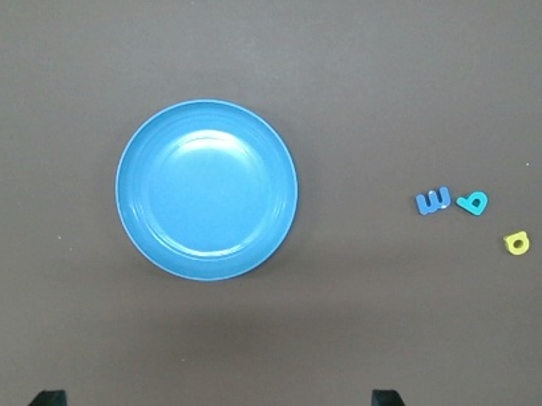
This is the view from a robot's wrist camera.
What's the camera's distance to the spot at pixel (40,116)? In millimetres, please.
About 567 millimetres from the camera.
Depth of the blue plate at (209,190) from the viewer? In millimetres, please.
571 millimetres from the camera.
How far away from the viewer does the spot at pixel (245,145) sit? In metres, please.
Estimated at 0.567 metres.
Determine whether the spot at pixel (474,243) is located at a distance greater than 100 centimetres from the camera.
No.
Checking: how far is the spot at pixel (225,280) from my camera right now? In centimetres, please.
About 59.2 centimetres from the camera.
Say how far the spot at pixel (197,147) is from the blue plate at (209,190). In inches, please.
Just about 1.9 inches.
